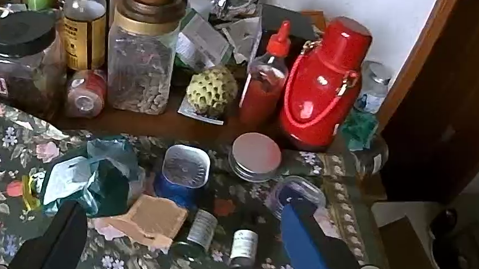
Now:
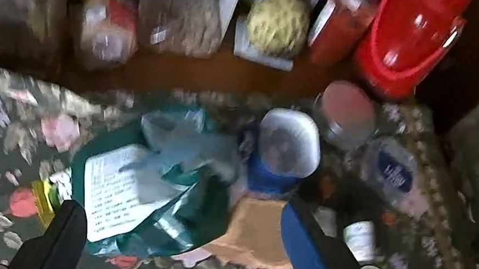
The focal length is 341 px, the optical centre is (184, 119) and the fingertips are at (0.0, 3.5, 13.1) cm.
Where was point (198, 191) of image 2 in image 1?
[100, 176]
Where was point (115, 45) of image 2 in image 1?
[89, 102]
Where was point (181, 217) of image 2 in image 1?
[92, 191]
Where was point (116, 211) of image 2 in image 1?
[60, 187]
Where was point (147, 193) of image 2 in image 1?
[78, 178]
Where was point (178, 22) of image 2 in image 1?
[133, 90]
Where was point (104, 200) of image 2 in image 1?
[56, 182]
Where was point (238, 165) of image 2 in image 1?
[135, 170]
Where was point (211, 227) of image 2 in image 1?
[113, 205]
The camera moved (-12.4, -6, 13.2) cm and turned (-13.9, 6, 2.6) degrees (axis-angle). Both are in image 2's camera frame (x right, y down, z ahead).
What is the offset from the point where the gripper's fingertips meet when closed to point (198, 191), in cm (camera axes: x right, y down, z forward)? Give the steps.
Match in image 1: (100, 176)
Lens distortion: small
Without the rotation = (100, 176) rotated by (13.9, -6, -2.6) degrees = (63, 98)
Shift in x = 63 - 198 = -135 px
Pixels from centre = 63 - 184 = -121 px
Depth = (focal length * move right - pixels from centre * move ahead) / shift = (341 * (-12.4) - (-121) * 13.2) / (-135) = (-4228.4 - (-1597.2)) / (-135) = -2631.2 / (-135) = 19.5 cm
Right of the camera = (x - centre x) * depth / focal length = (198 - 184) * 19.5 / 341 = 0.8 cm
Down from the camera = (y - centre y) * depth / focal length = (191 - 119) * 19.5 / 341 = 4.1 cm
From the fingertips = (right, down, depth) - fingertips = (0.8, 4.1, 19.5) - (0.0, 3.5, 13.1) = (0.8, 0.6, 6.4) cm
Between the fingers? no
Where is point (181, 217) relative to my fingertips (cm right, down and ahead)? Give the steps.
Match in image 1: (92, 191)
Lens distortion: small
Without the rotation = (92, 191) rotated by (13.9, -6, -2.6) degrees = (56, 113)
Shift in x = 56 - 181 = -125 px
Pixels from centre = 56 - 184 = -128 px
Depth = (focal length * move right - pixels from centre * move ahead) / shift = (341 * (-12.4) - (-128) * 13.2) / (-125) = (-4228.4 - (-1689.6)) / (-125) = -2538.8 / (-125) = 20.3 cm
Right of the camera ≈ -0.2 cm
Down from the camera ≈ 6.0 cm
From the fingertips = (right, down, depth) - fingertips = (-0.2, 6.0, 20.3) - (0.0, 3.5, 13.1) = (-0.2, 2.5, 7.2) cm
Between the fingers? no
